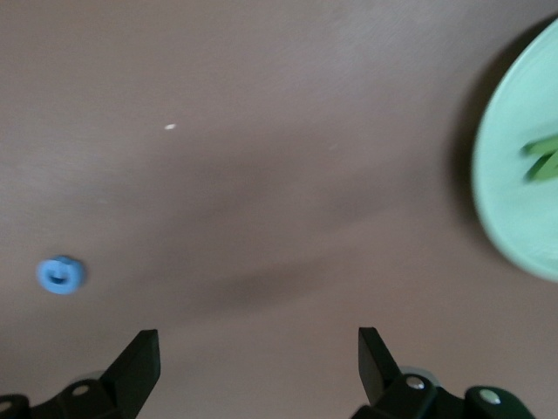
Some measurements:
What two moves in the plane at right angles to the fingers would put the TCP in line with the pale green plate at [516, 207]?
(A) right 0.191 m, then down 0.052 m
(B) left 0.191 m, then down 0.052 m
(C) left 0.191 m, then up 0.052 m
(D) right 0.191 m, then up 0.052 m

D

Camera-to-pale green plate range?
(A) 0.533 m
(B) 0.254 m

B

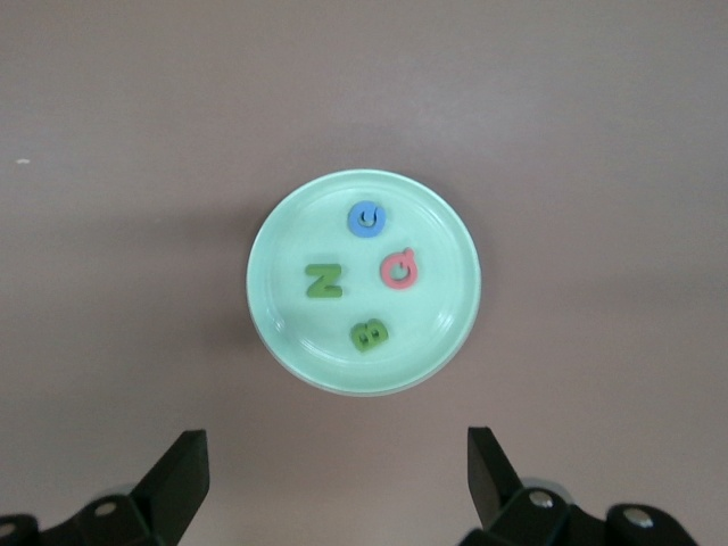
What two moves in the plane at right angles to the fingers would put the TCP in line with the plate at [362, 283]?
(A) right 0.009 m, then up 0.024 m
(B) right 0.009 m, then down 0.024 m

A

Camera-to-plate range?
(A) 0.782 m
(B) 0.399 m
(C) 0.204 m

B

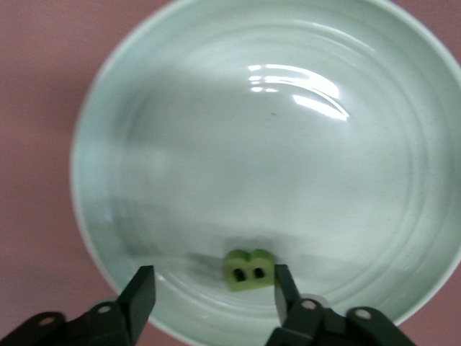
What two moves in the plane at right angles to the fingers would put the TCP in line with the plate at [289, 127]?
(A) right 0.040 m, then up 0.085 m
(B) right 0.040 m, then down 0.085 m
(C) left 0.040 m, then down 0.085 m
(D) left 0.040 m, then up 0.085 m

A

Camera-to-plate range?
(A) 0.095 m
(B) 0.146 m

B

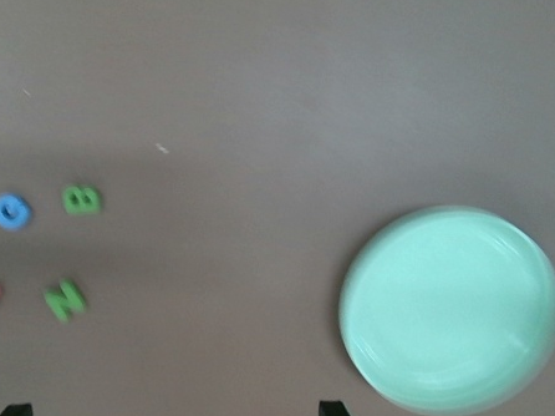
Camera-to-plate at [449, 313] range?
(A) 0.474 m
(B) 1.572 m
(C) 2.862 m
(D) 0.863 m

A

